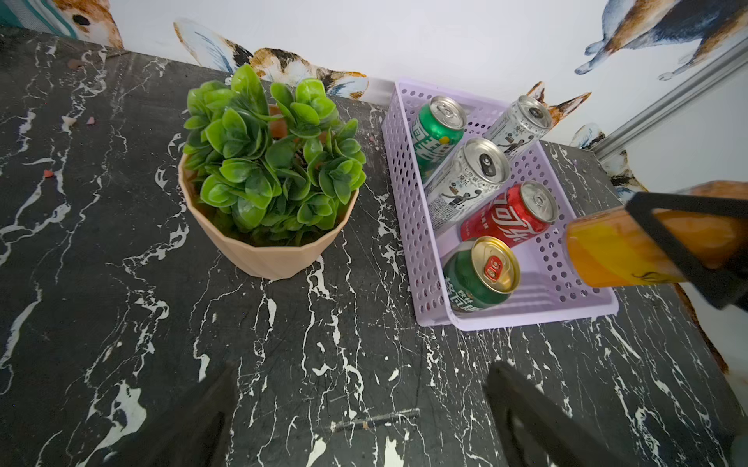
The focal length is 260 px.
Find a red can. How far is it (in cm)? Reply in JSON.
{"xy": [520, 213], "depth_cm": 30.8}
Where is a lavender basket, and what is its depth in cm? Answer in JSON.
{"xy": [551, 295], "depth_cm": 39.9}
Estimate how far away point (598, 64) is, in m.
0.481
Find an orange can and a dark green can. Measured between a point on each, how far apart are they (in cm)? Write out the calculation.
Orange can: pixel (614, 253), depth ≈ 22.7 cm
Dark green can: pixel (481, 269), depth ≈ 24.2 cm
Gap in the image plane ≈ 11.0 cm
Depth gap = 24.2 − 22.7 = 1.5 cm
Total distance = √(gap in the image plane² + depth gap²) = √(11.0² + 1.5²) = 11.1 cm
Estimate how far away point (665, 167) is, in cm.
59.9
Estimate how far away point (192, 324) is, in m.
0.253
